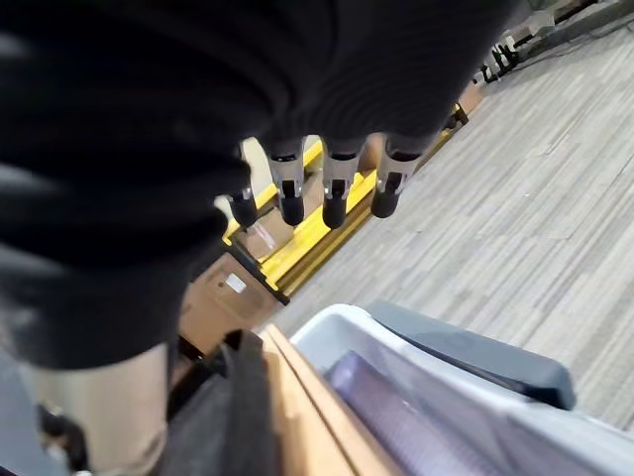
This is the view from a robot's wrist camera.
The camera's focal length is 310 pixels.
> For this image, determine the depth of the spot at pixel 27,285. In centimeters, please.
8.6cm
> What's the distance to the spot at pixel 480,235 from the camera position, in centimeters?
102.3cm
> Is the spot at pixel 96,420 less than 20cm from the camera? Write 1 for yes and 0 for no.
1
